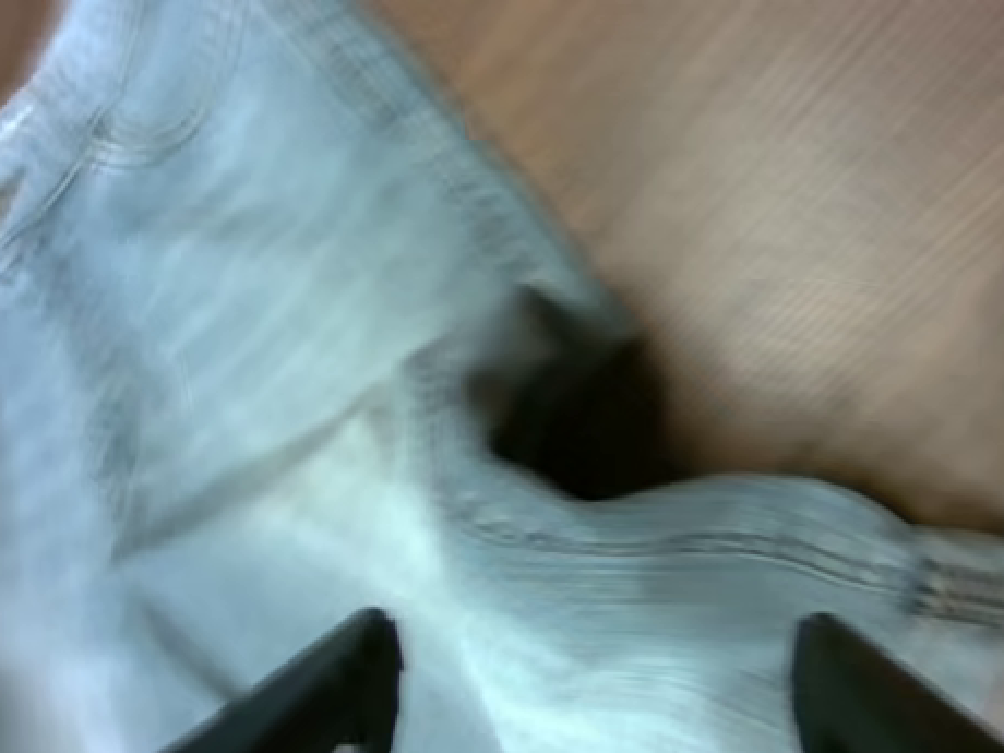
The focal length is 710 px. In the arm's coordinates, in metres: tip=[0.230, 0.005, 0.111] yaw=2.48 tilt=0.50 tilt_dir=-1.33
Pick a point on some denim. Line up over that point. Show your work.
Denim: at (234, 265)
Where the gripper would land: (723, 506)
Offset right in the image ≈ -0.213 m
Offset up in the image ≈ 0.061 m
Image right, in the arm's axes = (cos(yaw), sin(yaw)) = (cos(2.48), sin(2.48)) = (-0.789, 0.614)
Image up, in the arm's axes = (-sin(yaw), cos(yaw)) = (-0.614, -0.789)
Move = offset right * image right + offset up * image up = -0.213 * (-0.789, 0.614) + 0.061 * (-0.614, -0.789) = (0.131, -0.179) m
New position = tip + move = (0.230, 0.005) + (0.131, -0.179) = (0.361, -0.174) m
Distance to move = sqrt(0.131^2 + (-0.179)^2) = 0.222 m
Already lined up (within 0.02 m)? 0.222 >= 0.02, so no
